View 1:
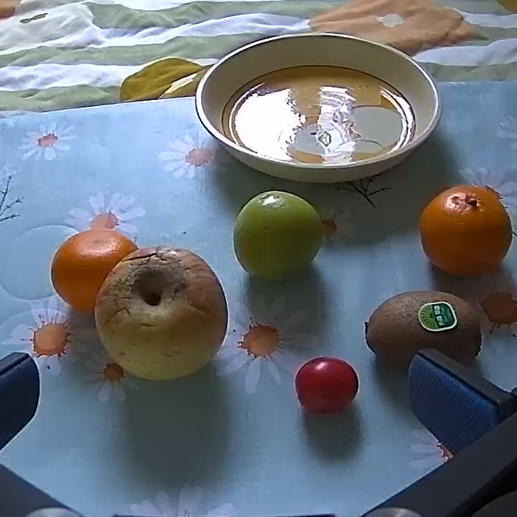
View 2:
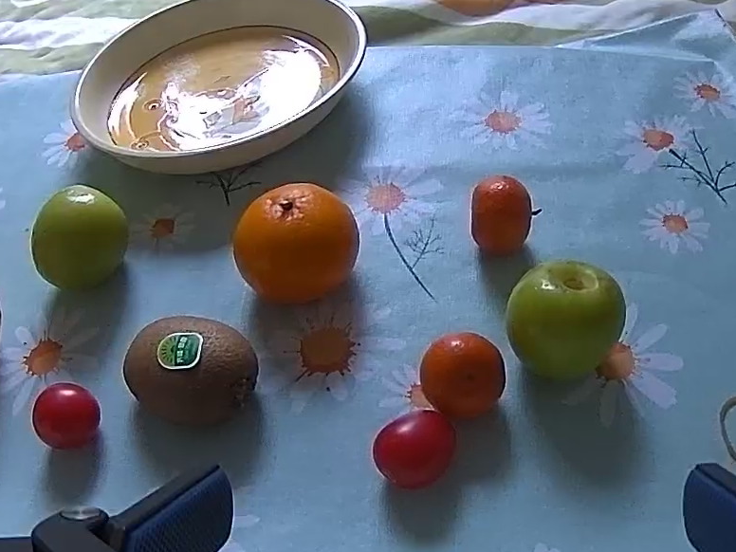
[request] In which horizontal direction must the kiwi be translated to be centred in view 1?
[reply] Left
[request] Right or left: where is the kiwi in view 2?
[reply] Left
